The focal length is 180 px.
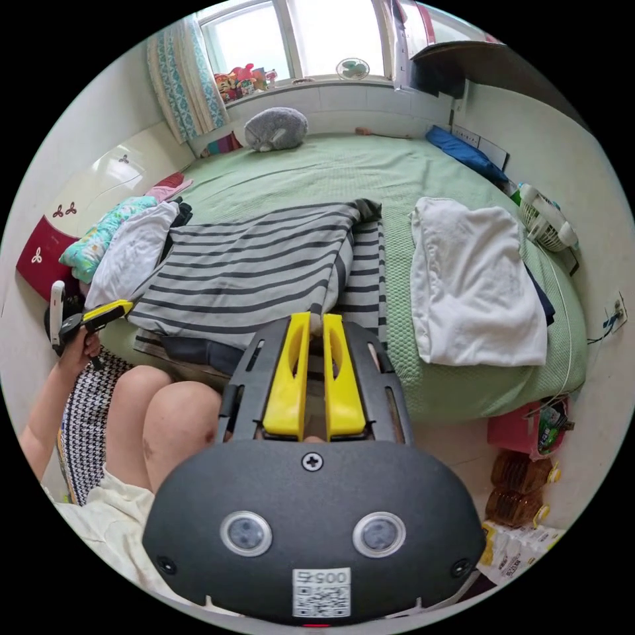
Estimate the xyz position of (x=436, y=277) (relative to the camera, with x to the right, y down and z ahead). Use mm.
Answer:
(184, -68, 254)

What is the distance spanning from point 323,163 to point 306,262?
0.63 m

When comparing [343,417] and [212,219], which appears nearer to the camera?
[343,417]

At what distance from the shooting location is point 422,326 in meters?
0.24

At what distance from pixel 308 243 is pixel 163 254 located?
1.535 feet

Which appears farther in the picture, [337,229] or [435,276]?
[337,229]

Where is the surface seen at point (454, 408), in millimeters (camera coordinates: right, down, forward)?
(208, 136, 222)

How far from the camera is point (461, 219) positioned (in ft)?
0.78

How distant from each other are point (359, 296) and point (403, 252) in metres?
0.13

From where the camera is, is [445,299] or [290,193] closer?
[445,299]

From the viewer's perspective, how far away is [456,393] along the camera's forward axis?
0.22 metres

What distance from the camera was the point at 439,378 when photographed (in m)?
0.22

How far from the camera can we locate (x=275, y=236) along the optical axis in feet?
1.07

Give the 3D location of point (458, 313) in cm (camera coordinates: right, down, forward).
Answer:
(19.3, -1.0, 21.4)

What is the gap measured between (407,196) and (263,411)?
1.773 feet

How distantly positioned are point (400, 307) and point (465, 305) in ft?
0.33

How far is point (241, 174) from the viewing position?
2.077ft

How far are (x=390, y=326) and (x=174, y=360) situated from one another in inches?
15.55

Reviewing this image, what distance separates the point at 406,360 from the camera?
23.4cm

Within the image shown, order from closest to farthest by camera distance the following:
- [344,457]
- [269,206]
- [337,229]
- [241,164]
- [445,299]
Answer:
[344,457] < [445,299] < [337,229] < [269,206] < [241,164]

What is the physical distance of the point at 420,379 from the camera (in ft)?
0.75

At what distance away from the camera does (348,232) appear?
296mm

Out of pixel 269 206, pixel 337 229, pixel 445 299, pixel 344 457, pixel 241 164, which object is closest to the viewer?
pixel 344 457
